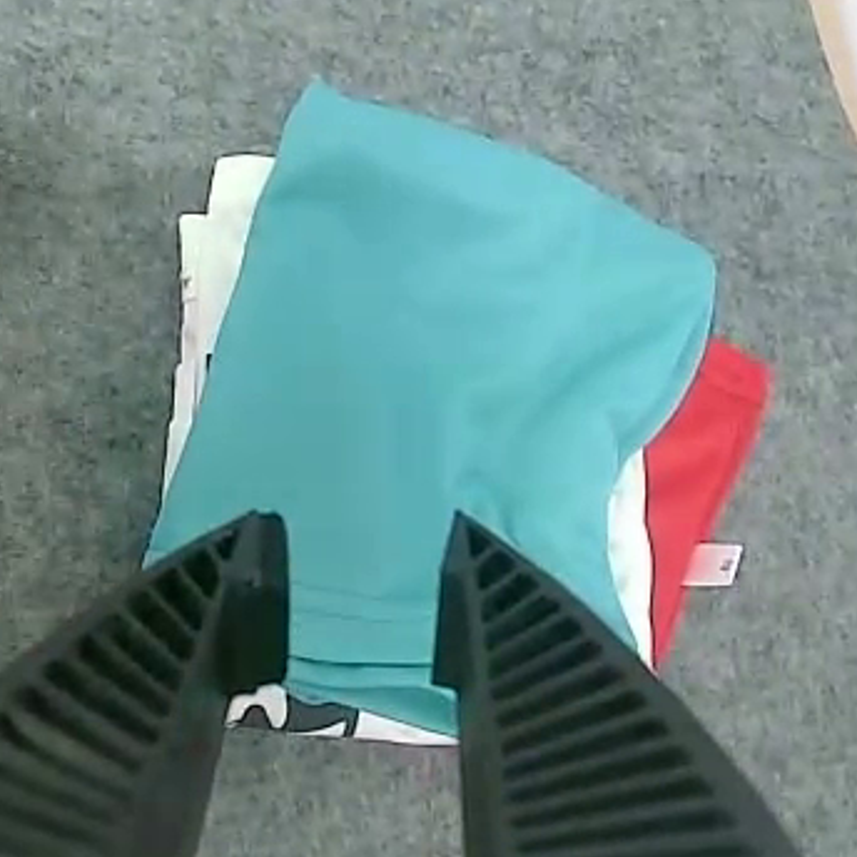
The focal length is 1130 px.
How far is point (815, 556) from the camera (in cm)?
42.2
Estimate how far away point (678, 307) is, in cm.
33.1
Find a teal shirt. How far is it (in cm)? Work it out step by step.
Pixel: (459, 327)
Edge pixels: (355, 703), (530, 155)
Apparent span = √((530 − 355)² + (703 − 155)²) = 575 px
Real span ≈ 16.4 cm
Depth = focal length × real span / apparent span = 1130 × 16.4 / 575 = 32.2 cm
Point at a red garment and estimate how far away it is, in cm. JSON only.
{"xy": [698, 452], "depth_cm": 35.6}
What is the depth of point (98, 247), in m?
0.342
